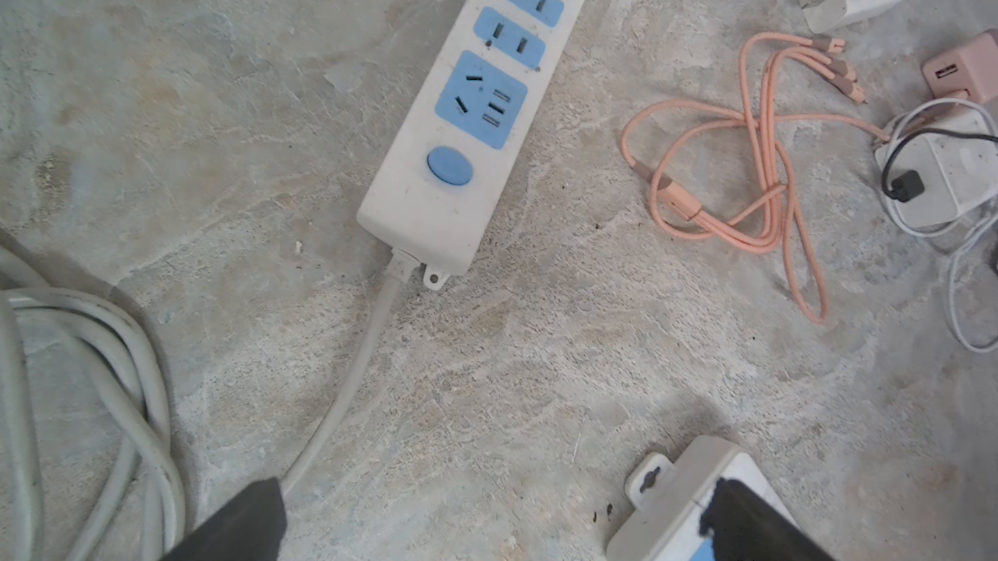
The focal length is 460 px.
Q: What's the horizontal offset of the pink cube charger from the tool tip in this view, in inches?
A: right 12.8
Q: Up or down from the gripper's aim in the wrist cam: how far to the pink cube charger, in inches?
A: up 1.8
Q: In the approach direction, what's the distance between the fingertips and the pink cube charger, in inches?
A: 10.3
